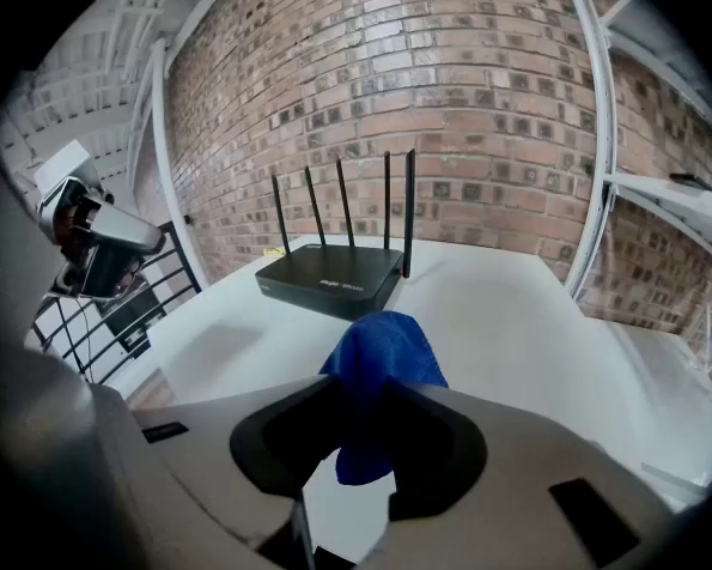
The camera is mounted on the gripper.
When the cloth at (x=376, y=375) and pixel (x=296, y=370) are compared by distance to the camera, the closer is the cloth at (x=376, y=375).
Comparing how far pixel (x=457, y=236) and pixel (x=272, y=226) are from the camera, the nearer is pixel (x=457, y=236).
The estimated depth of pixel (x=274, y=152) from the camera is 593 millimetres.
